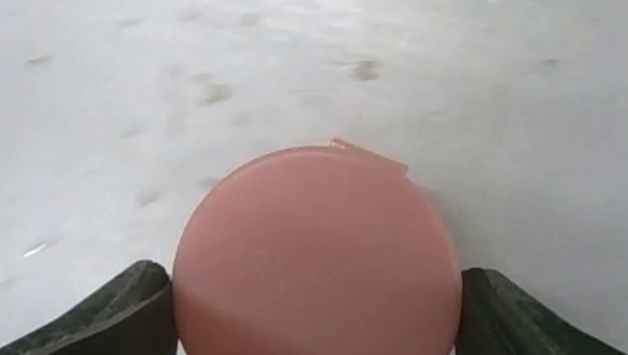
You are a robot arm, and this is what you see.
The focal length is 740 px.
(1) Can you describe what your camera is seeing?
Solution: A round pink object with a small tab on its edge sits between two dark gripper fingers, above a pale surface with brownish marks.
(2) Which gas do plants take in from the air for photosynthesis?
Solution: Carbon dioxide
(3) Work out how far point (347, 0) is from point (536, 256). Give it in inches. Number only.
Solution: 3.0
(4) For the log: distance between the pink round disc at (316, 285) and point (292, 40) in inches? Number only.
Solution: 2.8
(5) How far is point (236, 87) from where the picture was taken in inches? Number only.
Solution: 7.1
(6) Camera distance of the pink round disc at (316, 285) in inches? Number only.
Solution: 5.1
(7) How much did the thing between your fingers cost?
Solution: I can't tell its price from a photo.
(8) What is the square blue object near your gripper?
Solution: The object near my gripper is actually round and pink, and I can't tell exactly what it is.
